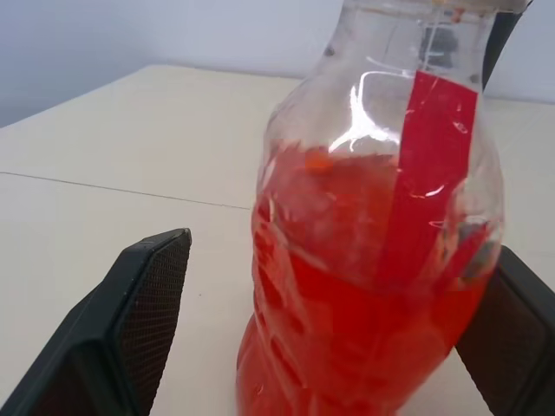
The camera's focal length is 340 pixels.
* **the point at (133, 307) range from camera:** 63 millimetres.
* **measured depth of the point at (59, 181):** 289 millimetres.
* **the point at (516, 259) observed depth:** 75 millimetres.
* **measured depth of the point at (172, 321):** 83 millimetres.
